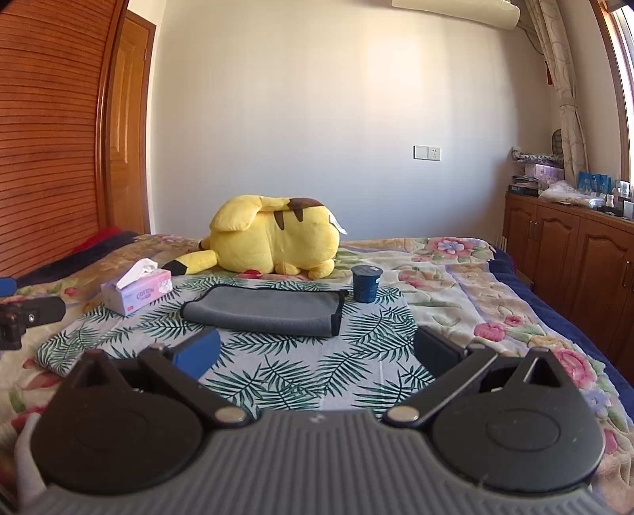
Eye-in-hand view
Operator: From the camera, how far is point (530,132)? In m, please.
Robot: 1.448 m
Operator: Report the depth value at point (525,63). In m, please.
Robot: 1.295 m
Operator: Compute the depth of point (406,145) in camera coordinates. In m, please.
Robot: 1.614 m
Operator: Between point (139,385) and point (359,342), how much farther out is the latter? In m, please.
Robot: 0.383 m
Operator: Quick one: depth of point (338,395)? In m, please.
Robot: 0.338 m
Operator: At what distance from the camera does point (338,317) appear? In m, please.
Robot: 0.494 m
